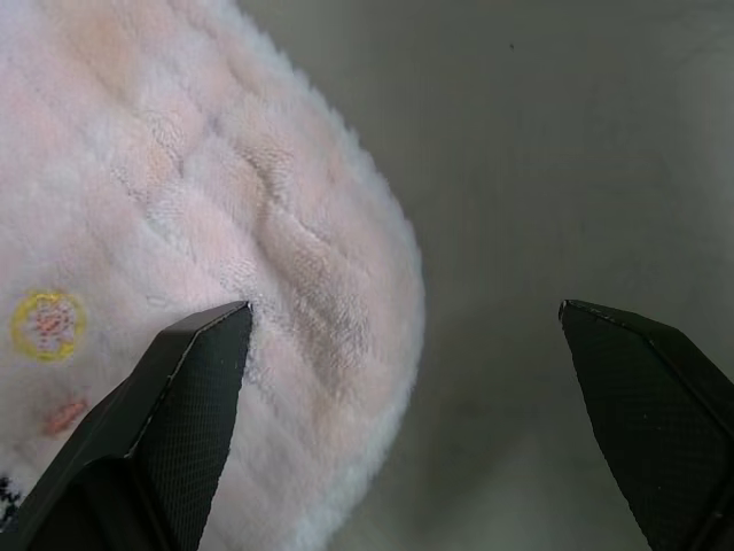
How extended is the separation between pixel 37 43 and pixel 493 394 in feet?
0.44

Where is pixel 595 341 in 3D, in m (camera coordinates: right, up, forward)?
(0.045, -0.013, 0.088)

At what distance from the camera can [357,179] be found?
0.11 m

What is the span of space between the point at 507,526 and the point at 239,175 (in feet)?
0.33

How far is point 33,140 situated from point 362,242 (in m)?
0.08

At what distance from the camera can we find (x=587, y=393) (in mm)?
91

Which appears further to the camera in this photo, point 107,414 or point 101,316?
point 101,316

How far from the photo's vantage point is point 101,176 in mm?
102

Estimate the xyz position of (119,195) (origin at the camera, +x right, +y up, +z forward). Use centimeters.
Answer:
(-5.6, 1.9, 10.2)

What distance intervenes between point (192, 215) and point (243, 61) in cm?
4.3

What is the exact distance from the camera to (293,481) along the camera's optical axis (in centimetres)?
9.5

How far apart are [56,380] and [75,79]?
0.07 meters

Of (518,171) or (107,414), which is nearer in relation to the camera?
(107,414)

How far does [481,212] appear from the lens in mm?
113

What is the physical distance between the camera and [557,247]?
11.4 centimetres

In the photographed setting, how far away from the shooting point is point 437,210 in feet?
0.36

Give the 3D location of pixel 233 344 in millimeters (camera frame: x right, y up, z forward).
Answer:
(-27, -14, 93)

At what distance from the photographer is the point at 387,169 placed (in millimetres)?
111

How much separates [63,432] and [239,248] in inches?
2.06

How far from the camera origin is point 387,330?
10.2 cm
